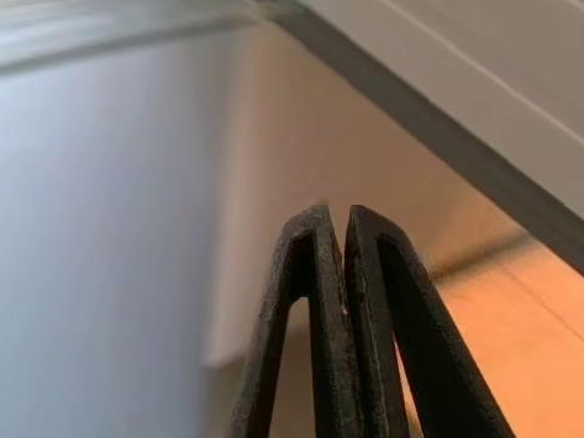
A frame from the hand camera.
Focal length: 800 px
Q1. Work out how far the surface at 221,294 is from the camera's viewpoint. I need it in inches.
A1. 37.8 in

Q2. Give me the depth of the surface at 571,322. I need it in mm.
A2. 1575 mm

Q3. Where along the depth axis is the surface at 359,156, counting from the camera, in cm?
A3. 96.6 cm

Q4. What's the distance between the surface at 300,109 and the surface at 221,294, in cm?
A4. 25.2 cm

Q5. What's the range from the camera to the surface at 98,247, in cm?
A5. 78.8 cm

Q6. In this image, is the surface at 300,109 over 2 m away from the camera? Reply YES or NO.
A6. NO

